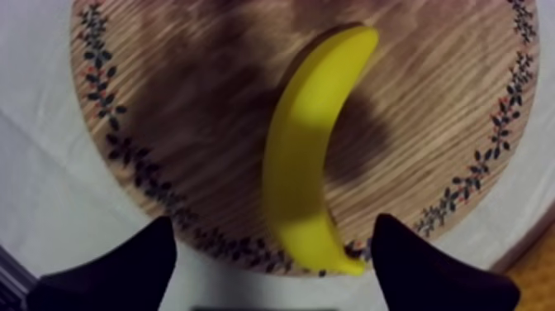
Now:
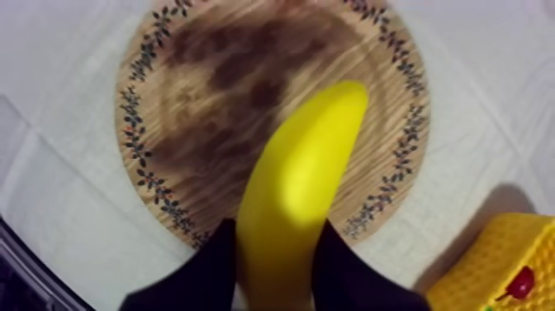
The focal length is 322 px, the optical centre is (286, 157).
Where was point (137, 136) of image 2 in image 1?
[104, 82]
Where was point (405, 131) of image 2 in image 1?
[508, 89]
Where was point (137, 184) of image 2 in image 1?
[108, 157]
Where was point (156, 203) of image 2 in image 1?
[138, 185]
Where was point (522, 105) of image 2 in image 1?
out of view
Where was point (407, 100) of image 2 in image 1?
[515, 46]
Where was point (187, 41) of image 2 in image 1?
out of view
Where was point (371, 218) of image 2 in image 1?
[452, 209]
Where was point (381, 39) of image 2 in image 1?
out of view
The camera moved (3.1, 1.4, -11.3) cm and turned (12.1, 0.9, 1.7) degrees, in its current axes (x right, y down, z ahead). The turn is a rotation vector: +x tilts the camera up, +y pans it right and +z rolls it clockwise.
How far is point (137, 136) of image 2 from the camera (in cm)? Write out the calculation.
Same point in image 1: (104, 82)
Lens distortion: too large to triangulate
Depth ~ 27.6 cm
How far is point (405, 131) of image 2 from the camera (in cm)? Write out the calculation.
Same point in image 1: (508, 89)
Lens distortion: too large to triangulate
Depth ~ 29.5 cm
